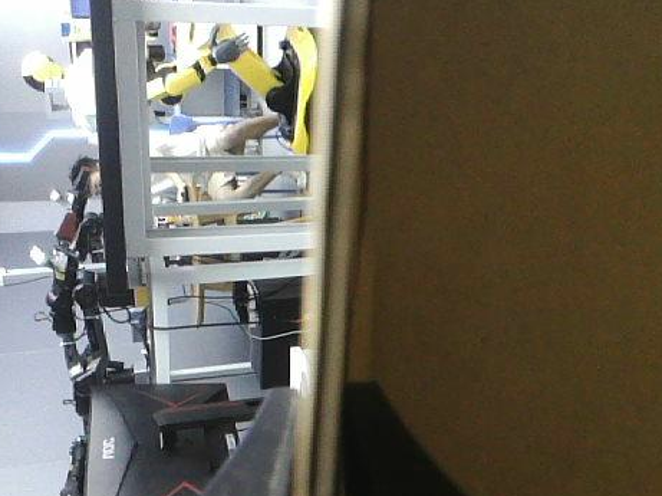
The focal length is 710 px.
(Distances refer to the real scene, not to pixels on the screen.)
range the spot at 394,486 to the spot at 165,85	3.48 m.
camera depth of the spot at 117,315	2.03 m.
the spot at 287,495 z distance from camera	0.09 m.
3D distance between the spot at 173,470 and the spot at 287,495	1.64 m.
